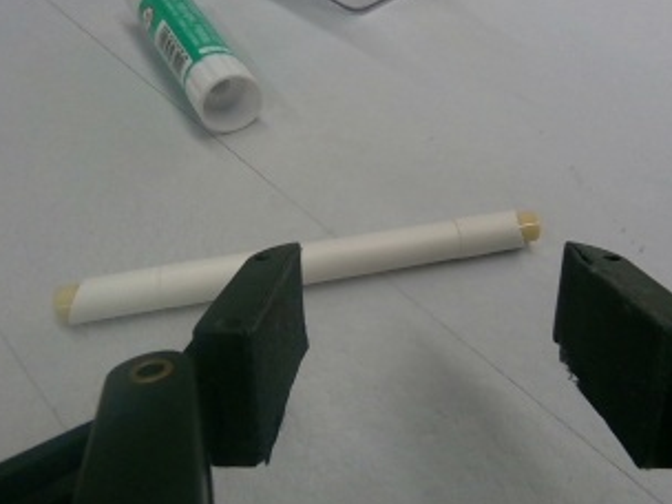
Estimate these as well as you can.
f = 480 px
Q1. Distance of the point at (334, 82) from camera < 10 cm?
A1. No.

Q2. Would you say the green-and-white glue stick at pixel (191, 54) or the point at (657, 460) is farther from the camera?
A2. green-and-white glue stick at pixel (191, 54)

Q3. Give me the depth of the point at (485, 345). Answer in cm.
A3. 13.9

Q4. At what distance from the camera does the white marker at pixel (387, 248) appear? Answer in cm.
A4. 14.8

